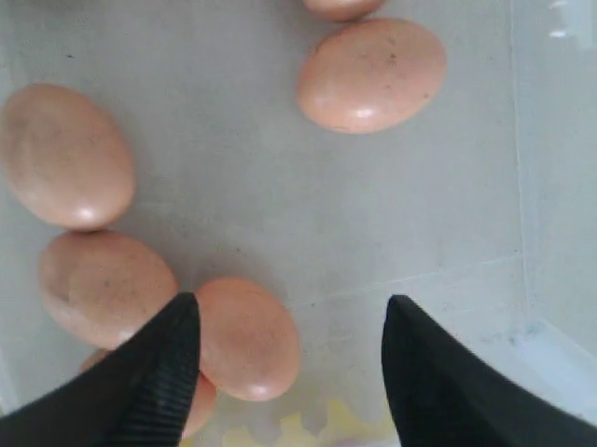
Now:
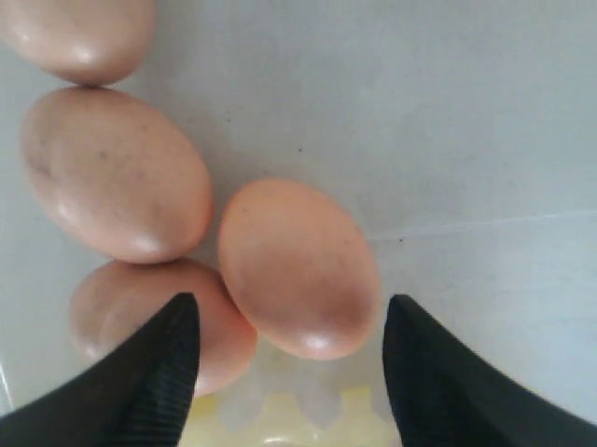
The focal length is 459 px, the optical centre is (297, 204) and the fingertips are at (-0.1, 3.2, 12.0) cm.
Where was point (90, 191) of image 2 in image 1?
[98, 309]
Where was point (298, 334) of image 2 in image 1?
[245, 386]
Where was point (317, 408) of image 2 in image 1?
[263, 433]
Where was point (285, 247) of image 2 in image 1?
[235, 327]
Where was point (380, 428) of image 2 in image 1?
[311, 441]
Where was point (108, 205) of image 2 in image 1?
[111, 316]
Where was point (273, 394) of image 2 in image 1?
[230, 429]
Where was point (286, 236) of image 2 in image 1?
[235, 320]
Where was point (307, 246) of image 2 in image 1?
[249, 325]
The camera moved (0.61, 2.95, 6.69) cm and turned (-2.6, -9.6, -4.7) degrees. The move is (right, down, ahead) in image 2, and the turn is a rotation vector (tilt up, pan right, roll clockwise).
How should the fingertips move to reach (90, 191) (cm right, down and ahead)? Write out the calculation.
Same point in image 1: (98, 309)
Lens distortion: small
With the camera's turn undone = (98, 309) rotated by (2.6, 9.6, 4.7) degrees = (179, 270)
Parallax in x = 179 - 90 = 89 px
Pixels from centre = 179 - 297 = -118 px
Depth = (focal length * move right - pixels from centre * move ahead) / parallax = (459 * 0.61 - (-118) * 6.69) / 89 = (279.99 - (-789.42)) / 89 = 1069.41 / 89 = 12.0 cm
Right of the camera = (x - centre x) * depth / focal length = (90 - 297) * 12.0 / 459 = -5.4 cm
Down from the camera = (y - centre y) * depth / focal length = (191 - 204) * 12.0 / 459 = -0.3 cm
From the fingertips = (right, down, depth) - fingertips = (-5.4, -0.3, 12.0) - (-0.1, 3.2, 12.0) = (-5.3, -3.5, 0.0) cm
Between the fingers? no
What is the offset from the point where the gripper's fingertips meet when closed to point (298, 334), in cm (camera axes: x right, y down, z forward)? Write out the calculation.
Same point in image 1: (245, 386)
Lens distortion: small
With the camera's turn undone = (245, 386) rotated by (2.6, 9.6, 4.7) degrees = (309, 359)
Parallax in y = 359 - 334 = 25 px
Pixels from centre = 359 - 204 = 155 px
Depth = (focal length * move down - pixels from centre * move ahead) / parallax = (459 * 2.95 - 155 * 6.69) / 25 = (1354.05 - 1036.95) / 25 = 317.1 / 25 = 12.7 cm
Right of the camera = (x - centre x) * depth / focal length = (298 - 297) * 12.7 / 459 = 0.0 cm
Down from the camera = (y - centre y) * depth / focal length = (334 - 204) * 12.7 / 459 = 3.6 cm
From the fingertips = (right, down, depth) - fingertips = (0.0, 3.6, 12.7) - (-0.1, 3.2, 12.0) = (0.1, 0.4, 0.7) cm
Between the fingers? yes
